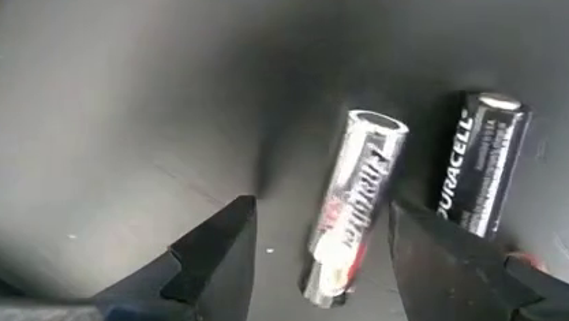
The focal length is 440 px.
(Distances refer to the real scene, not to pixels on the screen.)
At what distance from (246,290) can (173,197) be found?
1.58 inches

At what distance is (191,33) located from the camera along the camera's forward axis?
0.106 m

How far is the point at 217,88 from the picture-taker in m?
0.110

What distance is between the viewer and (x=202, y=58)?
0.353ft

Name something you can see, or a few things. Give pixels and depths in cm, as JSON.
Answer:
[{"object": "silvery battery", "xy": [352, 206], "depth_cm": 10.8}]

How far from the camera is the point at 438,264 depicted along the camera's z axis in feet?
0.260

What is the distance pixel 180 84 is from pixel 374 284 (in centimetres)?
7.9

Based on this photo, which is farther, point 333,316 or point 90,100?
point 333,316

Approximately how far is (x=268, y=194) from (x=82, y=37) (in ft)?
0.201

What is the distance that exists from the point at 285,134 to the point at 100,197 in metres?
0.055

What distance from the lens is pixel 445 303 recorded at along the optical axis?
7.8cm

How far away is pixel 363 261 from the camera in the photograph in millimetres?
128

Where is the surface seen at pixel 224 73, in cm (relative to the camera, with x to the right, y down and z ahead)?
(-1.5, -2.2, 10.9)

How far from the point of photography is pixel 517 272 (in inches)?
2.71

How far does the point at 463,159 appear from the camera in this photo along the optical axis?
99mm

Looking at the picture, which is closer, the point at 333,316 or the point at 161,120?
the point at 161,120

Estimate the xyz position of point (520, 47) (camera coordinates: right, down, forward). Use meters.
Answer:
(0.056, -0.027, 0.104)

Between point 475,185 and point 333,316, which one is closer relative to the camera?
point 475,185
